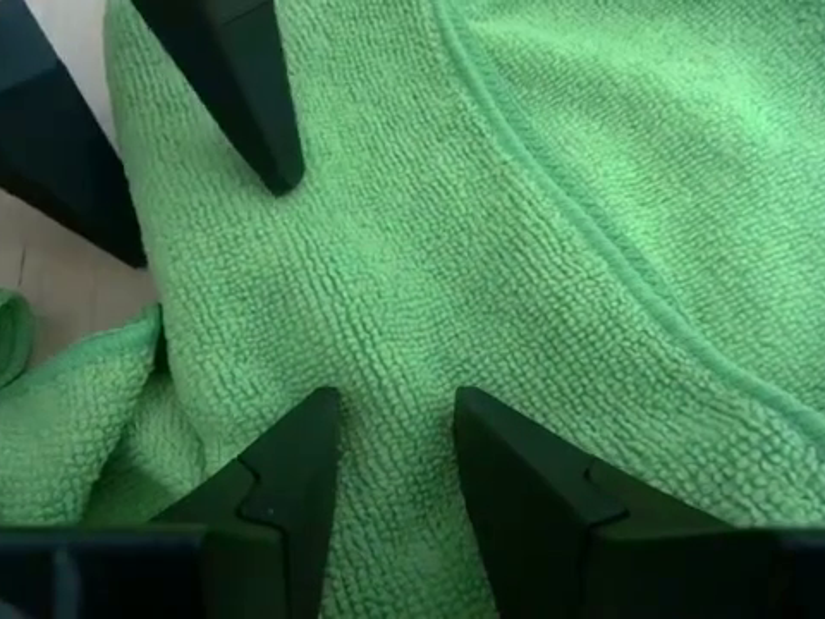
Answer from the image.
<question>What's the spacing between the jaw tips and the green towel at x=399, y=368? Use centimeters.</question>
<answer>approx. 0.8 cm</answer>
